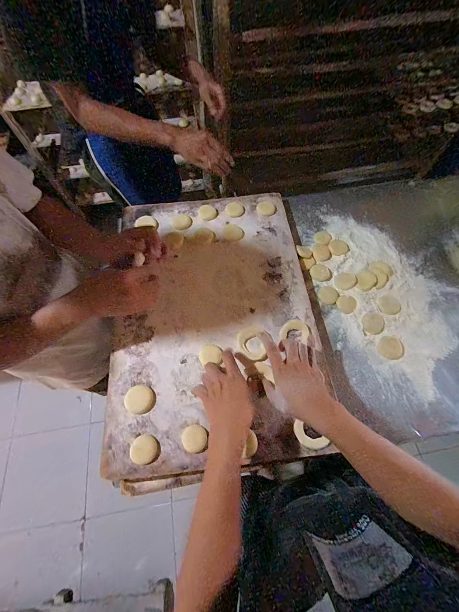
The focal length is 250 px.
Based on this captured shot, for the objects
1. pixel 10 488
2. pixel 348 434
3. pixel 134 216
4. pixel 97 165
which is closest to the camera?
pixel 348 434

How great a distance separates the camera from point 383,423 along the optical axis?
1.572ft

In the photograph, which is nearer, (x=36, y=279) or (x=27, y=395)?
(x=36, y=279)

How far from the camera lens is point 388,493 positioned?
0.34 metres

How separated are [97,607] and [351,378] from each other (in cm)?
138.6

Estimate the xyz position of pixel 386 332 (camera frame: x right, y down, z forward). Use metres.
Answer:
(0.343, 0.057, 0.555)

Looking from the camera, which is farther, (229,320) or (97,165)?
(97,165)

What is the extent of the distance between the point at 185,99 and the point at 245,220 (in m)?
0.97

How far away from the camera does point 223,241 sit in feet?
2.05

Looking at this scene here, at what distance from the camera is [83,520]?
1.20 meters

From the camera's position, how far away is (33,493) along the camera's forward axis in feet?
4.21

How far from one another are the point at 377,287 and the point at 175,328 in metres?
0.46

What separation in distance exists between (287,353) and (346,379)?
173 millimetres

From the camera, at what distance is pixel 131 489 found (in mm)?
440

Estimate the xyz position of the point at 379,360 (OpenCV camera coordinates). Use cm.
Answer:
(31.5, 11.5, 53.5)

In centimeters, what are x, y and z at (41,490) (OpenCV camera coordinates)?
(-95.4, 93.7, 129.1)

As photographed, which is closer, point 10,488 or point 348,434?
point 348,434

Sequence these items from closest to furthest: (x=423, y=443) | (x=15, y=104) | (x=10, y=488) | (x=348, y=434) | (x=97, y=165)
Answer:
(x=348, y=434) < (x=423, y=443) < (x=97, y=165) < (x=15, y=104) < (x=10, y=488)

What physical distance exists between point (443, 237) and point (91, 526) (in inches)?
71.34

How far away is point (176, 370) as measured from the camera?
1.618 ft

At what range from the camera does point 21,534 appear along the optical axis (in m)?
1.20

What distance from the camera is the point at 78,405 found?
1.38 m

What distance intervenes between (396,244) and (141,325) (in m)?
0.66
